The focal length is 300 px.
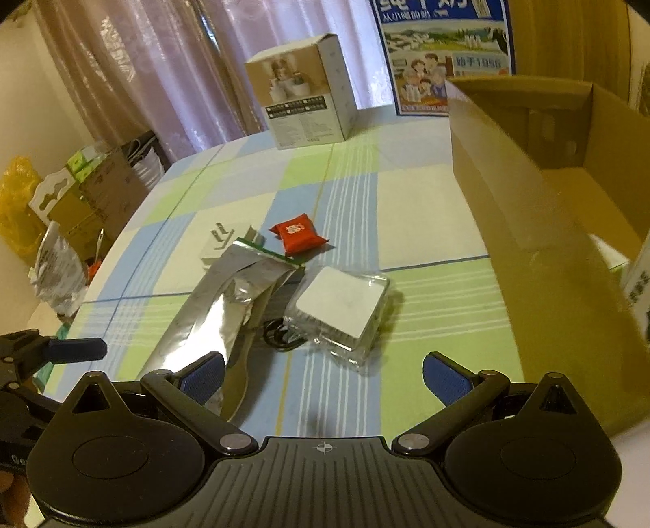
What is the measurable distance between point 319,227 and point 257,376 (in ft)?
0.59

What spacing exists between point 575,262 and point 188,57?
157.8cm

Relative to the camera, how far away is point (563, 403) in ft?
0.20

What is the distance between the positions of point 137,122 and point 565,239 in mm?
1888

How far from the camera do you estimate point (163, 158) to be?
140.5 cm

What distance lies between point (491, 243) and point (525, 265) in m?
0.08

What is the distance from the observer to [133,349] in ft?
0.99

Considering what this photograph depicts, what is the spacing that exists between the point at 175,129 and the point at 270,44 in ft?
2.18

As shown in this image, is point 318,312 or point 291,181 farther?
point 291,181

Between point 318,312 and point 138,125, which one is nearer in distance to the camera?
point 318,312

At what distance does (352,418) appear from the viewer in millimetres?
197

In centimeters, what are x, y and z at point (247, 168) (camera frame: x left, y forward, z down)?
(13.7, 50.9, -20.2)

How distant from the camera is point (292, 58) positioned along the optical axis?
0.37m

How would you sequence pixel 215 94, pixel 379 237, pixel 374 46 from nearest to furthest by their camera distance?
pixel 379 237
pixel 374 46
pixel 215 94

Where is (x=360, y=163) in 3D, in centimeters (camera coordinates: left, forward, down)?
(-5.3, 41.4, -17.0)

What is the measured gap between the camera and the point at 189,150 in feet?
4.69

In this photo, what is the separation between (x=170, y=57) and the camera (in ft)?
3.35

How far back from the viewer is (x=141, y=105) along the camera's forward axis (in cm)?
121.0

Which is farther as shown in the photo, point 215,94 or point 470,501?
point 215,94

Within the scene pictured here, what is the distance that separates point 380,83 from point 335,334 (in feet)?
4.42

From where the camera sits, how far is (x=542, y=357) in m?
0.14

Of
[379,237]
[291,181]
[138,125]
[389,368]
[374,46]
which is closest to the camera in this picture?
[389,368]

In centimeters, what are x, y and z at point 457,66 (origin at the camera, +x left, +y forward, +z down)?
(-21.7, 36.9, -34.9)
